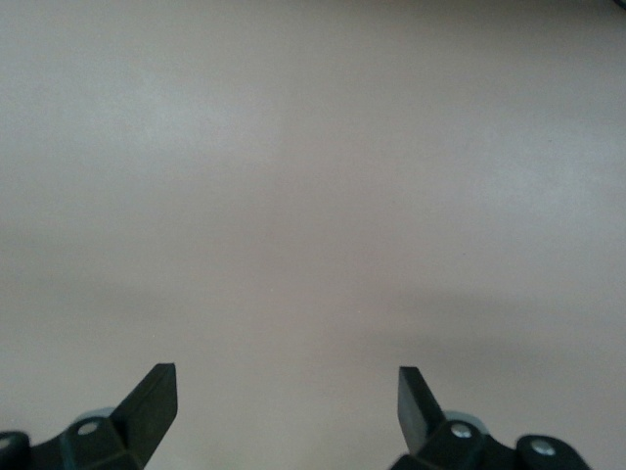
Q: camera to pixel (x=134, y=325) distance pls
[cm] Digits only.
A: 57.8
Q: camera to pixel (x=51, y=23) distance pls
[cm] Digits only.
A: 52.5
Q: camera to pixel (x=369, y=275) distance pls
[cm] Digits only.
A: 56.1
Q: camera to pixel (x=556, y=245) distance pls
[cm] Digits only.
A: 55.0
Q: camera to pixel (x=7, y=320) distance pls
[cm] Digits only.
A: 58.0
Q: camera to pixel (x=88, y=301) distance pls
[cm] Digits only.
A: 57.4
